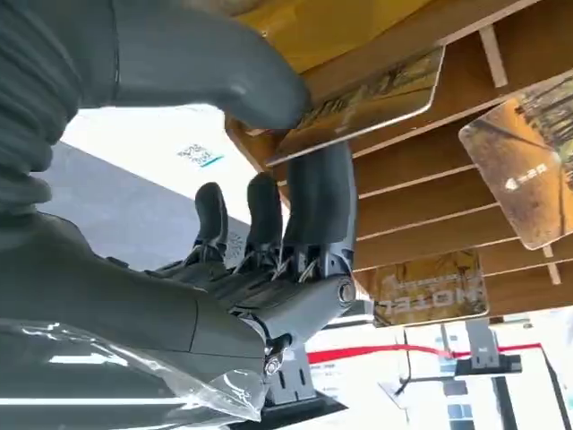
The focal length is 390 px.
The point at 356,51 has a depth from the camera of 14.0 centimeters.
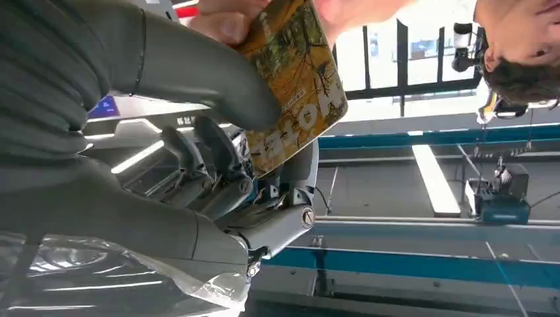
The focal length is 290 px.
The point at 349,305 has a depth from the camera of 211.4 centimeters.
